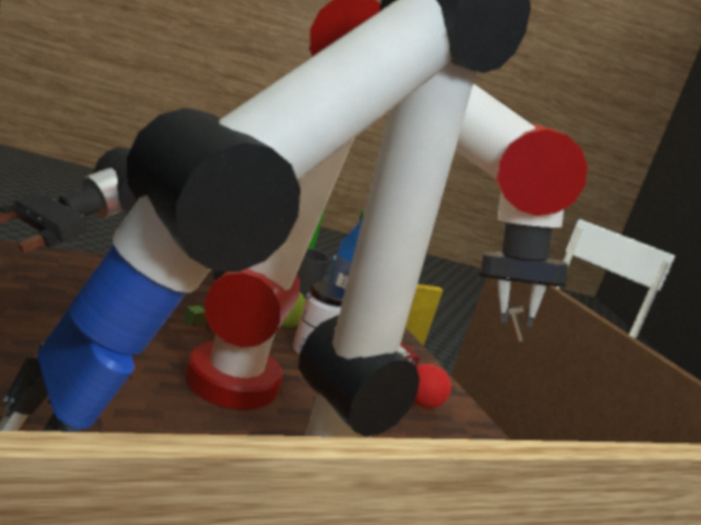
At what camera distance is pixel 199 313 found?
1040 millimetres

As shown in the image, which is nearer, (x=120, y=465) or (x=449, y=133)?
(x=120, y=465)

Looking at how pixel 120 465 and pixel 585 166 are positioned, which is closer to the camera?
pixel 120 465

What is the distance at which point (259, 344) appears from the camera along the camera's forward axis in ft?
2.719

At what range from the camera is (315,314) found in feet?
3.352

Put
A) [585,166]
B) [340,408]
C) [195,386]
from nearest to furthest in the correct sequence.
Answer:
[340,408] < [585,166] < [195,386]

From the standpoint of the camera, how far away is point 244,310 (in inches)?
32.25

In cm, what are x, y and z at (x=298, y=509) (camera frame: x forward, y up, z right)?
(37.9, -14.5, -3.0)

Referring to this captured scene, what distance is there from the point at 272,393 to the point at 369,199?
0.380 metres

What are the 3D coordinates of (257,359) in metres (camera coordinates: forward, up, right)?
(0.871, -0.133, -0.126)

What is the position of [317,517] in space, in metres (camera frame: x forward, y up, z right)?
(0.387, -0.153, -0.020)

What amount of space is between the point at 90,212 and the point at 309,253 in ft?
1.376

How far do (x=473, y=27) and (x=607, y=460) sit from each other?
354 millimetres

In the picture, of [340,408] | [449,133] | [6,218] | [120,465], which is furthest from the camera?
[6,218]

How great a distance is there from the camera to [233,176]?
15.99 inches

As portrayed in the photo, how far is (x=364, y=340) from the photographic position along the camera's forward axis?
2.109 feet

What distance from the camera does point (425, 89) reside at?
55.8cm

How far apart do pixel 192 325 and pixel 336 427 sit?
444 millimetres

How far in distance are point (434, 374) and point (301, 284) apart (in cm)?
33.1

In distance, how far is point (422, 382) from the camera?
3.230 feet

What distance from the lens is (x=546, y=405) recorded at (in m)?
1.367

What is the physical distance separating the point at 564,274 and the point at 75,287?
767 mm
